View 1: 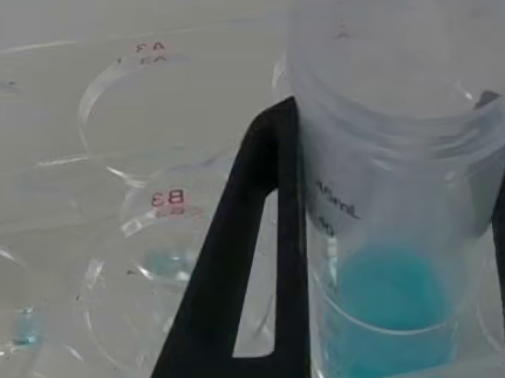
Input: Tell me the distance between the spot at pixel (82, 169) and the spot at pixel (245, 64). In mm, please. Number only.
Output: 62
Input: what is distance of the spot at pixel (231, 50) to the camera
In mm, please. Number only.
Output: 253
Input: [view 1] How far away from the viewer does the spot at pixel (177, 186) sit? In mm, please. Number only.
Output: 226
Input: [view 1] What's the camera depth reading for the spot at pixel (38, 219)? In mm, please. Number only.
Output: 222
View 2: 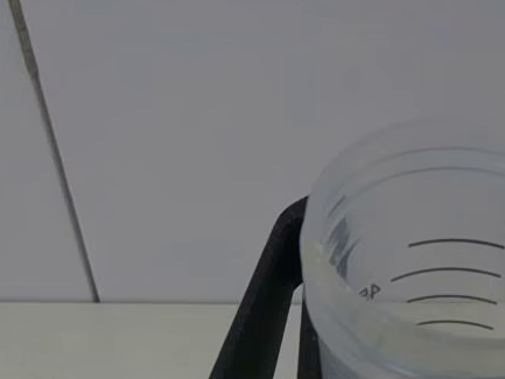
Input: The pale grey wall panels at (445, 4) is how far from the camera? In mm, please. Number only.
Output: 332
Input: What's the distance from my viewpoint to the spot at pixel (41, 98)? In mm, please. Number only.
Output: 385
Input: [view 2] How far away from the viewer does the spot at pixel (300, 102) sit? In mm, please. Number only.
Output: 371
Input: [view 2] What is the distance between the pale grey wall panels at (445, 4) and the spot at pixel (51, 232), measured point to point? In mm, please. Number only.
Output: 247
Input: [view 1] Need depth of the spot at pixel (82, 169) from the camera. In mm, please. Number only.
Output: 231
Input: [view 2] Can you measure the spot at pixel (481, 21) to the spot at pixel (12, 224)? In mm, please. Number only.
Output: 273
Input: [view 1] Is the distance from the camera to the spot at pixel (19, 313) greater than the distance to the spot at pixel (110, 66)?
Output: No
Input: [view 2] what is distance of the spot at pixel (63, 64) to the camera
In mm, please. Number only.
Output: 372
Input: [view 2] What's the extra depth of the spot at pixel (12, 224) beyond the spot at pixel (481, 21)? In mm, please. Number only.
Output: 101
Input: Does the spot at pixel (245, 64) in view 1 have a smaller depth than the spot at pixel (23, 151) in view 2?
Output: Yes
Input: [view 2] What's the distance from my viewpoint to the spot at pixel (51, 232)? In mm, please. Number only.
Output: 438
